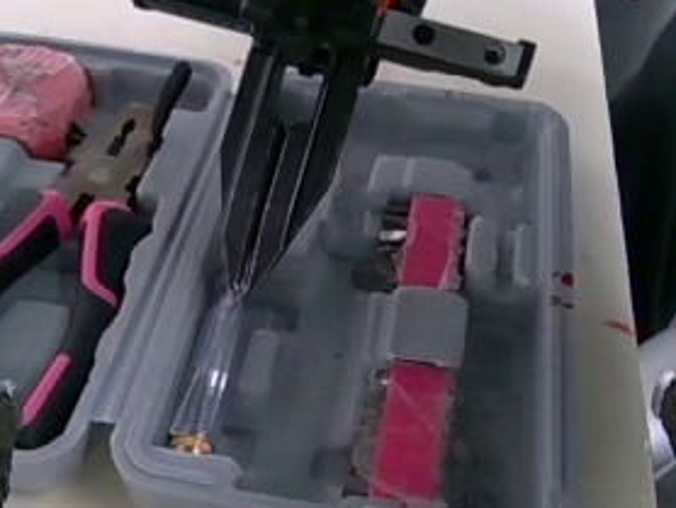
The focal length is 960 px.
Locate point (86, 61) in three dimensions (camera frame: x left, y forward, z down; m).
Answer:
(0.098, 0.368, -0.074)

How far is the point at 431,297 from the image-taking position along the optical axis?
0.922ft

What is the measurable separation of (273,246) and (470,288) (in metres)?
0.06

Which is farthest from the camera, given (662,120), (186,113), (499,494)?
(662,120)

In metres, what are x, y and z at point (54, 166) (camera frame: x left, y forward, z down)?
(0.097, 0.322, -0.030)

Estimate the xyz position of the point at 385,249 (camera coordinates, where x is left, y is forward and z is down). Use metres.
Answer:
(-0.015, 0.304, -0.001)

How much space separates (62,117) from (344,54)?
4.99 inches

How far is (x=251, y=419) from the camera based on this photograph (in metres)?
0.25

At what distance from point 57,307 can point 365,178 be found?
4.62 inches

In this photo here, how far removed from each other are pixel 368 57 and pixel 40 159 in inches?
5.27

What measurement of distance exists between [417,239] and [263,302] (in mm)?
53

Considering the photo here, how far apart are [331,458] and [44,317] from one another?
94mm

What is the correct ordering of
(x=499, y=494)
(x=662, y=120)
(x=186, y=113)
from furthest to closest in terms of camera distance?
(x=662, y=120) → (x=186, y=113) → (x=499, y=494)

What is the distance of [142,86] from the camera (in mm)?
365

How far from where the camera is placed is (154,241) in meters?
0.29

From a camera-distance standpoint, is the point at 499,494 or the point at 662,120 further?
the point at 662,120

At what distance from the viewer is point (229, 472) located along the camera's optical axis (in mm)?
232

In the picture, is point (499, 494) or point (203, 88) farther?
point (203, 88)

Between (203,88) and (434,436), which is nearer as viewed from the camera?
(434,436)

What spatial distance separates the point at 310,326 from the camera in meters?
0.28

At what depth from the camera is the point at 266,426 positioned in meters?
0.26

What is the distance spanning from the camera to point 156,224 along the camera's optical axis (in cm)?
29.7

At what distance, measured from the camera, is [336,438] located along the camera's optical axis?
0.26 m
